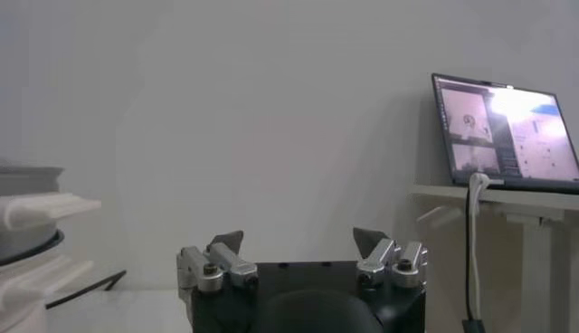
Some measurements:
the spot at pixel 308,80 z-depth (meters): 0.653
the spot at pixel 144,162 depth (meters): 0.568
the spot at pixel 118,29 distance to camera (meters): 0.558
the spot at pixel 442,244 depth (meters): 0.690
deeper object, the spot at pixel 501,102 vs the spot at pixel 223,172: spot at pixel 501,102
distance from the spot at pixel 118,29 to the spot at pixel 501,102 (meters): 0.856
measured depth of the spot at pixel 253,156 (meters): 0.618
